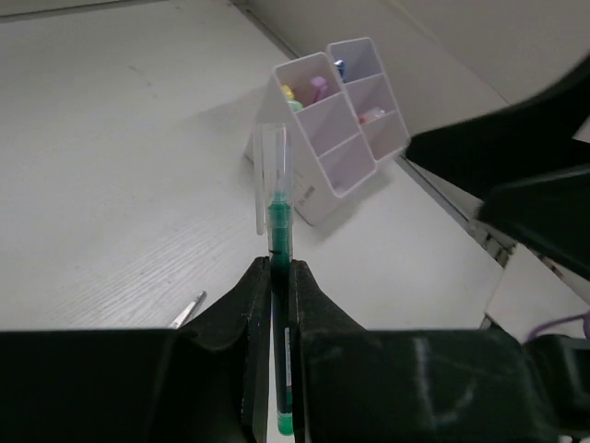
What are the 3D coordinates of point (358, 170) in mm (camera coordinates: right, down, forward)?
(81, -76, 485)

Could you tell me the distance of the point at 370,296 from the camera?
17.77 inches

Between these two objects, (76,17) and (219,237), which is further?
(76,17)

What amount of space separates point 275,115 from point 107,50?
10.61 inches

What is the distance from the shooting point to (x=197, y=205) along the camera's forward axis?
0.421 m

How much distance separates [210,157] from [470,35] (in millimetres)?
428

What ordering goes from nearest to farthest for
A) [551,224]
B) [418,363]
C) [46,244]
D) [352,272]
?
[418,363], [551,224], [46,244], [352,272]

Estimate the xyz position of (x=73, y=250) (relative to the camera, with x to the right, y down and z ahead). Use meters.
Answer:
(-0.216, 0.023, 0.345)

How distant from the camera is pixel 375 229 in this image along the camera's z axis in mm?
512

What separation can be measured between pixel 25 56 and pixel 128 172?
19.8cm

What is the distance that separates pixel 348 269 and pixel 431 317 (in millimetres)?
131

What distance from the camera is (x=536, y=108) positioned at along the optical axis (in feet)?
0.579

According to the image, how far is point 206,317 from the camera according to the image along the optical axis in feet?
0.279

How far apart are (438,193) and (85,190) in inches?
21.25

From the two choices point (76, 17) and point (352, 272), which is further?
point (76, 17)

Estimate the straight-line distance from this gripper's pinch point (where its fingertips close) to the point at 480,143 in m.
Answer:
0.119

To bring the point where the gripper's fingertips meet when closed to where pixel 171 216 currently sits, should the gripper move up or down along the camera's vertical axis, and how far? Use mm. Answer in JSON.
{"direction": "up", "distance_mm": 28}

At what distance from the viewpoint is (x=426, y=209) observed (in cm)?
57.7

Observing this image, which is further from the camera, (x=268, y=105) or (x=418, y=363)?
(x=268, y=105)

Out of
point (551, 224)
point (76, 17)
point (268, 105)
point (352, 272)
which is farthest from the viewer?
point (76, 17)

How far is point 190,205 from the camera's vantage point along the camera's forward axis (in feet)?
1.369

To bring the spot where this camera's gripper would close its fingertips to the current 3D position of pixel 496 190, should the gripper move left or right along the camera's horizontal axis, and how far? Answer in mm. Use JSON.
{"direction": "right", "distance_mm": 64}

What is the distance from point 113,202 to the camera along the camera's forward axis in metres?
0.383

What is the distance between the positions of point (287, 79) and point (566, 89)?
296 mm

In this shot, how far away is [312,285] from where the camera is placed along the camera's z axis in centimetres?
11.0

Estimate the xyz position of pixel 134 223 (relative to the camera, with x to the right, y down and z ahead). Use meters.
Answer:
(-0.173, -0.003, 0.381)

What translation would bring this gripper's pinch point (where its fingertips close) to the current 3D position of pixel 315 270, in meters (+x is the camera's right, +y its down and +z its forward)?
(0.028, 0.037, 0.290)
